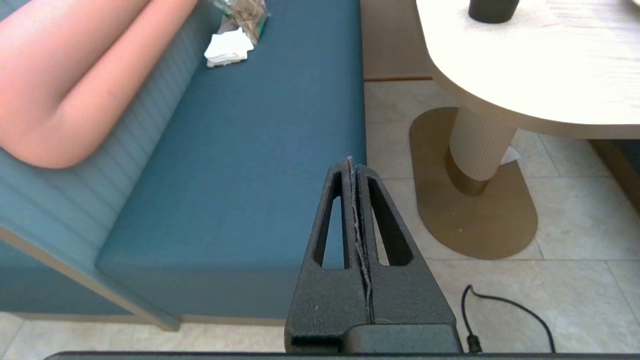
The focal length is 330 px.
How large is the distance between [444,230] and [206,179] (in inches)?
30.16

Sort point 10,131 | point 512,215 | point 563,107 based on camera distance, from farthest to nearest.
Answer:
point 512,215, point 10,131, point 563,107

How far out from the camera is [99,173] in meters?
0.653

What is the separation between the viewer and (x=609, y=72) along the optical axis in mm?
369

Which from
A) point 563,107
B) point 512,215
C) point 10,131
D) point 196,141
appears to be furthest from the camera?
point 512,215

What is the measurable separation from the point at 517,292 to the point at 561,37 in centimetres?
76.1

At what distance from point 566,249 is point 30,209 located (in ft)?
4.417

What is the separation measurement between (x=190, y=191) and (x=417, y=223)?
742 mm

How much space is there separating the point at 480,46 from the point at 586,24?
0.511 feet

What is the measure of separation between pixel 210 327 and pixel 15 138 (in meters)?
0.710

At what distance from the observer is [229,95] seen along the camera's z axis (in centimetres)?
90.2

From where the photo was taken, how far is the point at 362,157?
735 millimetres

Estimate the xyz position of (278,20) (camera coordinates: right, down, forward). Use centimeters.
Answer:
(-14.8, -58.9, 115.3)

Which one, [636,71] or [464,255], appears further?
[464,255]

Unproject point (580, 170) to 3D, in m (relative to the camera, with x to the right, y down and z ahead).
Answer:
(0.966, -0.055, 1.180)

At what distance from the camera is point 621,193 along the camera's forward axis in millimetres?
1103

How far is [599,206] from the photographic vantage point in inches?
42.60

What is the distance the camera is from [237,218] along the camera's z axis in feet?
2.092

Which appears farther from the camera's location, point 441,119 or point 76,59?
point 441,119

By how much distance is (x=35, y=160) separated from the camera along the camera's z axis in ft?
1.684

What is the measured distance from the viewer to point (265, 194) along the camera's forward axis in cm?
67.1

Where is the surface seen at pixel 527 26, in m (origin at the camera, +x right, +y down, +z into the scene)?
(0.290, -0.221, 0.444)

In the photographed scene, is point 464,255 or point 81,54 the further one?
point 464,255
